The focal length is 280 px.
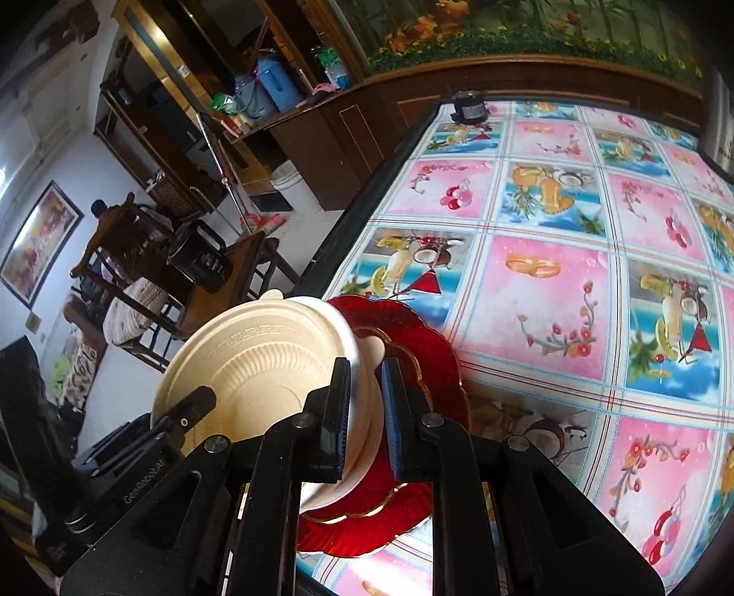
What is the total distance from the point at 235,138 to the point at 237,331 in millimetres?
1833

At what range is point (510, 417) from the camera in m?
0.165

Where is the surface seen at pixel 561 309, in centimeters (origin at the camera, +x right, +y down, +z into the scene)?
(15.9, 0.8, 18.7)

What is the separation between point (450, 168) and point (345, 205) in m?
1.371

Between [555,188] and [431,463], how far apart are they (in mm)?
322

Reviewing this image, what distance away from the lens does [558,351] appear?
0.172m

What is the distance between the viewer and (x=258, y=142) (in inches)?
62.98

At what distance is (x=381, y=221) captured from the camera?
33.4 centimetres

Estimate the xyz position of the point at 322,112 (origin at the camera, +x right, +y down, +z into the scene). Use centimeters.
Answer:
(-19.4, -87.6, 110.3)

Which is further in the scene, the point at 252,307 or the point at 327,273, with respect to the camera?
the point at 327,273

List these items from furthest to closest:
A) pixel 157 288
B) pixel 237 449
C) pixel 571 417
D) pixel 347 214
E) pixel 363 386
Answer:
pixel 157 288
pixel 347 214
pixel 571 417
pixel 363 386
pixel 237 449

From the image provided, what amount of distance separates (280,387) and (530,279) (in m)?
0.215

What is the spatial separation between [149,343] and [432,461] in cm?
170.6

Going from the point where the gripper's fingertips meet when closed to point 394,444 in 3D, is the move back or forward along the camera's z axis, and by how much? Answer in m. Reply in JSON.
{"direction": "back", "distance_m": 0.056}

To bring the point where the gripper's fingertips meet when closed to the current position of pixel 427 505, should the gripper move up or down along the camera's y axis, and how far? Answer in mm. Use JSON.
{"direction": "down", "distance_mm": 89}

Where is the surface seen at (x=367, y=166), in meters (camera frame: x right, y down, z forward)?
(0.018, -0.706, 1.383)

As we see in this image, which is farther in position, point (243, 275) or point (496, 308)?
point (243, 275)

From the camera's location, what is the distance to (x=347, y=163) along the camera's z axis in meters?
1.341

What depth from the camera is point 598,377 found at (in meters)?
0.146

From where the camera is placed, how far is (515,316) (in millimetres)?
203

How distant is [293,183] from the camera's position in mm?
1651

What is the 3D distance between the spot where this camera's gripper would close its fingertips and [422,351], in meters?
0.067

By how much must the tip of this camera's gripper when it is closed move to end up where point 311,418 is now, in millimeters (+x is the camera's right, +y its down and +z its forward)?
(-17, 0, -49)

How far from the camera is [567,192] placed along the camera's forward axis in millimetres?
241

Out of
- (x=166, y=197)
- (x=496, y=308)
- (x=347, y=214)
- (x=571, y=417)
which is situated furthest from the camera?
(x=166, y=197)

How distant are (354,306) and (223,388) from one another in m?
0.118
